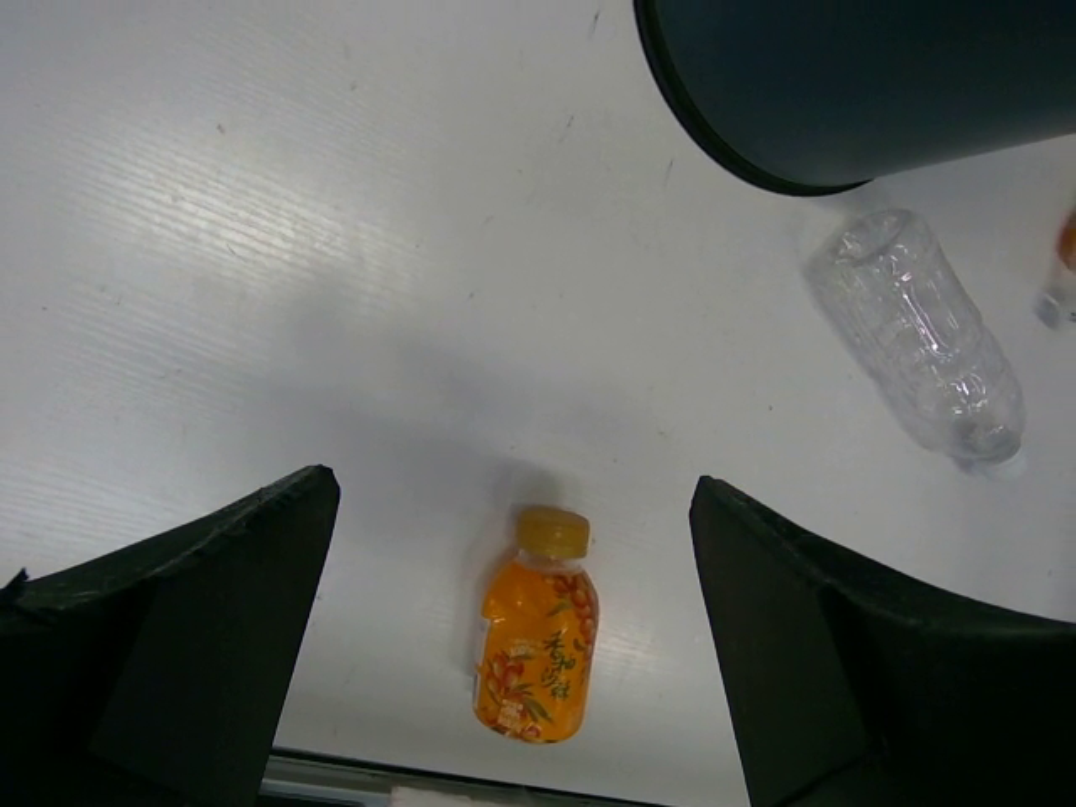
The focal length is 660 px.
(1) Please report the distance between the lens and the orange juice bottle at (540, 609). Roughly is fine.
Solution: 34 centimeters
(2) Quick one: is the orange juice bottle at (540, 609) under 2.7 centimeters wide?
Solution: No
(3) From end to end, how long is the orange juice bottle at (540, 609)? Roughly is fine.
Solution: 12 centimeters
